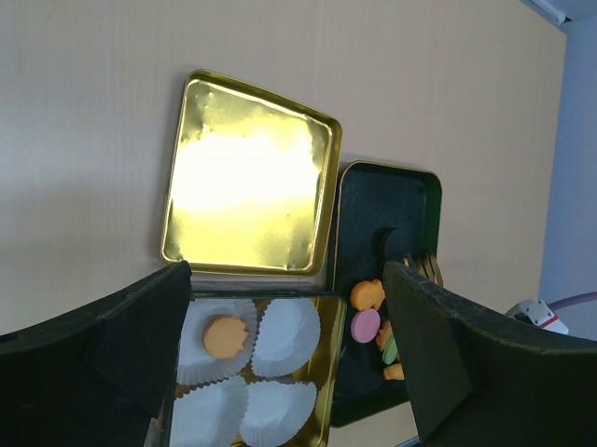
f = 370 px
Operator: Which side of the tan cookie at (225, 335) is its far side from the gripper, right or left, as the camera sees it? Answer in JSON.
Robot: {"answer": "left"}
Operator: Approaching the pink cookie at (366, 323) to sweep it over to the tan cookie at (225, 335): come at it from the left or right, in camera terms? Answer in JSON.
Robot: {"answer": "right"}
